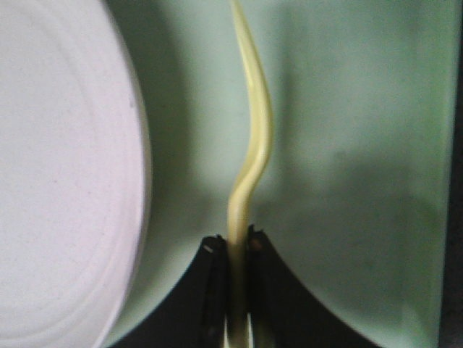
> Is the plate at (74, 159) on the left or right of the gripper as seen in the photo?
left
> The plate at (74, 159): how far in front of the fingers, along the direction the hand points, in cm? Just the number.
4.9
